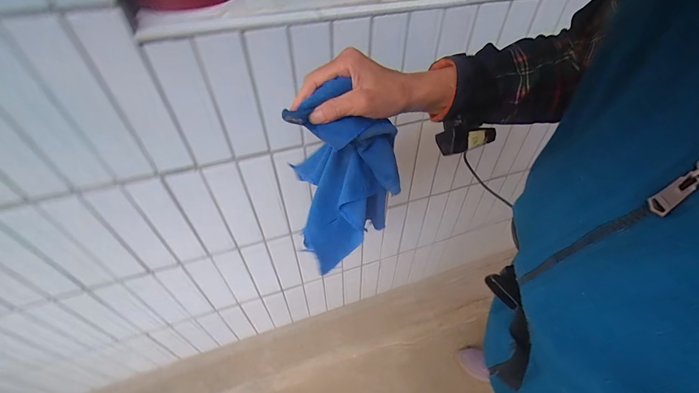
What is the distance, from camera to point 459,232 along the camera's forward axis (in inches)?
39.98

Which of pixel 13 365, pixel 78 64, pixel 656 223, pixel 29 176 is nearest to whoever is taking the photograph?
pixel 656 223

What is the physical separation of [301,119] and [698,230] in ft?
0.961

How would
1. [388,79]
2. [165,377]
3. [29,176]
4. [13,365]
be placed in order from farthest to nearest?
[165,377] → [13,365] → [29,176] → [388,79]

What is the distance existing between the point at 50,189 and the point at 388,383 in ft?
3.541

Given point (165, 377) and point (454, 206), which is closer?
point (454, 206)

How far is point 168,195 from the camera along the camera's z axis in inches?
21.65

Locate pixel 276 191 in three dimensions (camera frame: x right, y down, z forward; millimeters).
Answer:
(-148, -9, 628)

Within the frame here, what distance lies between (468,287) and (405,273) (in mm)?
368

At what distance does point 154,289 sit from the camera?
705mm

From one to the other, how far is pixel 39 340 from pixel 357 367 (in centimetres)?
88.1

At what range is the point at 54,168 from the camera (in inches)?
17.86

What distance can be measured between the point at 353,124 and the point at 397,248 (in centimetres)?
68.4

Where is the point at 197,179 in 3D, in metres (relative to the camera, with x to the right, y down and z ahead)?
(-0.269, -0.030, 0.547)

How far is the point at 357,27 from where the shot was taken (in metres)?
0.456

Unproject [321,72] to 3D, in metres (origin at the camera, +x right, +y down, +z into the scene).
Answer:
(-0.029, -0.126, 0.313)

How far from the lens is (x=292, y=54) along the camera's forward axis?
487 millimetres

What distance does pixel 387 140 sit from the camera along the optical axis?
354 mm

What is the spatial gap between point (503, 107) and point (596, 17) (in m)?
0.109

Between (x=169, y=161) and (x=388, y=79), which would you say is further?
(x=169, y=161)

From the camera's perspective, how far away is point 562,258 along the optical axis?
0.210 m

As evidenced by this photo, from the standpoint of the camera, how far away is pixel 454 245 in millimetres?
1068

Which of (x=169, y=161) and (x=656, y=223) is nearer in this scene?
(x=656, y=223)
